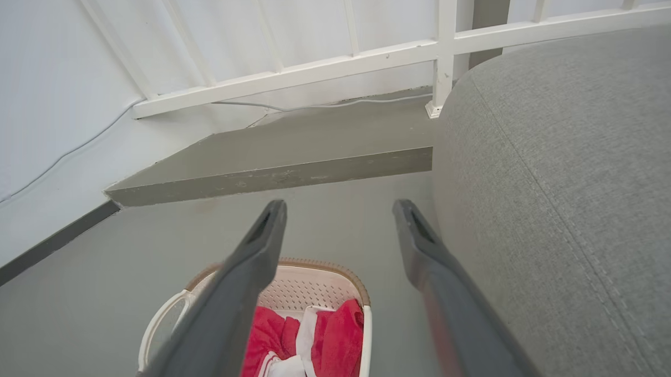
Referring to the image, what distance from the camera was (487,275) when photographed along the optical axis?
230mm

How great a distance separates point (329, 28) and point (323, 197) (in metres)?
0.532

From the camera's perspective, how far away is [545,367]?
156mm

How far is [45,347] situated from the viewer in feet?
1.769

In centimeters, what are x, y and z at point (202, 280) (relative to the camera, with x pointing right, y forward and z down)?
(-20.5, 41.4, 14.3)

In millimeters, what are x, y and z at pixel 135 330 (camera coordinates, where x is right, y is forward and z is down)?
(-407, 534, 290)

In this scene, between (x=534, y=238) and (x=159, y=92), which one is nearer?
(x=534, y=238)

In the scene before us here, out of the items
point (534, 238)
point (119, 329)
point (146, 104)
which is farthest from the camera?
point (146, 104)

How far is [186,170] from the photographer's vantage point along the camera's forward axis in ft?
2.616

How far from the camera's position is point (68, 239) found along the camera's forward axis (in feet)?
2.595

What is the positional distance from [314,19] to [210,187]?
58.9 cm

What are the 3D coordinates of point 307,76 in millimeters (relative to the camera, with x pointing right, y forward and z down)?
(-69, 669, -278)

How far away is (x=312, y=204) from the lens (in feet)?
2.229

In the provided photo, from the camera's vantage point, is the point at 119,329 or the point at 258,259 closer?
the point at 258,259

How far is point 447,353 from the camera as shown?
64 mm

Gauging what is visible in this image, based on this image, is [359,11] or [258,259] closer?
[258,259]

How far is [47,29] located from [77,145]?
0.289 metres

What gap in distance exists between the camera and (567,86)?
240mm

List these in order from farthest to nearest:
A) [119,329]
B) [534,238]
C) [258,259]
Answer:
[119,329], [534,238], [258,259]

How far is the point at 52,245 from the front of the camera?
2.524 feet

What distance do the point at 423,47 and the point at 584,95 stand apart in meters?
0.459

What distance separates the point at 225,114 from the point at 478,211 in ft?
2.944

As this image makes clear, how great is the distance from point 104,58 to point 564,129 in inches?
37.48
